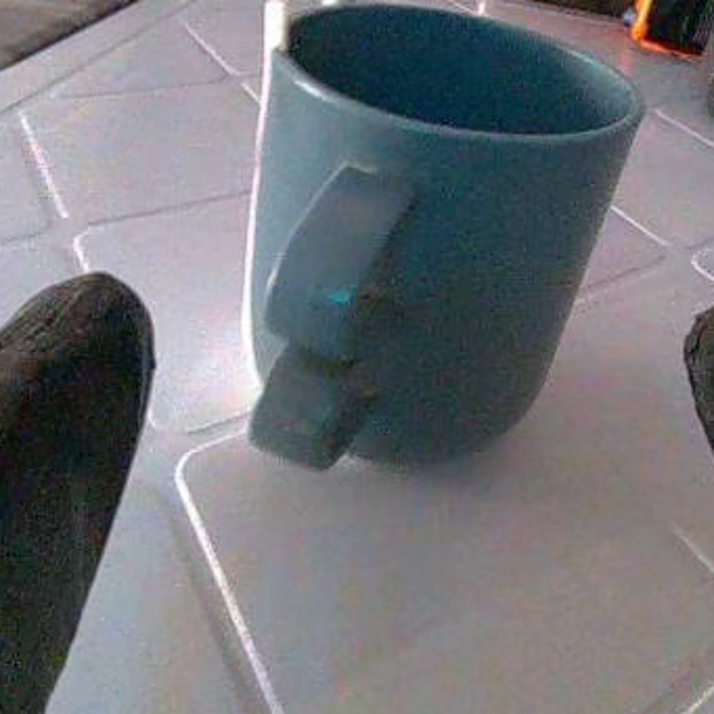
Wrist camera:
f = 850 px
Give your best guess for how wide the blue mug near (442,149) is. 6.7 centimeters
